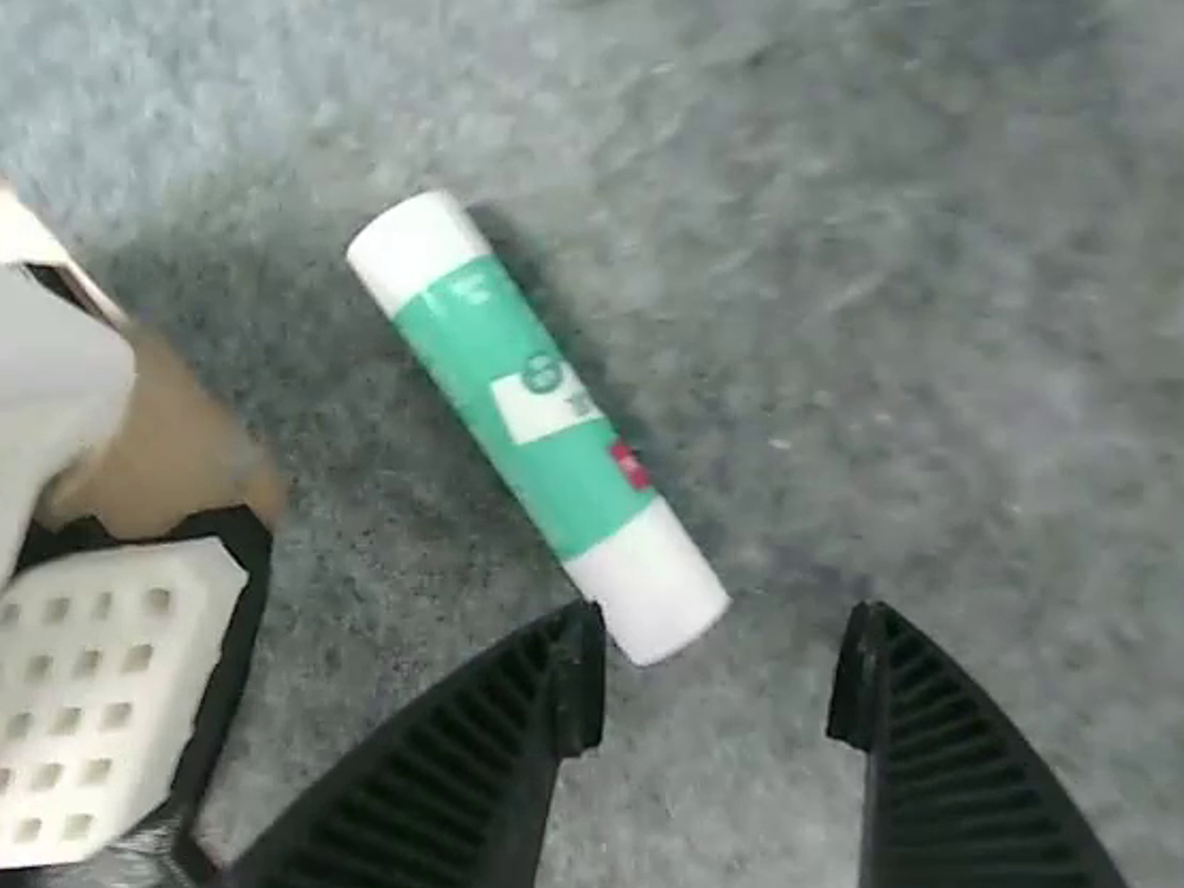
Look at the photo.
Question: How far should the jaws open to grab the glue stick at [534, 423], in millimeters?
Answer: 19 millimeters, roughly.

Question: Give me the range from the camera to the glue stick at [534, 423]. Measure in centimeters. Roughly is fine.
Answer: I'd say 15 centimeters.

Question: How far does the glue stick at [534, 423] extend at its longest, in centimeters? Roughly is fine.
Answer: It comes to about 8 centimeters.

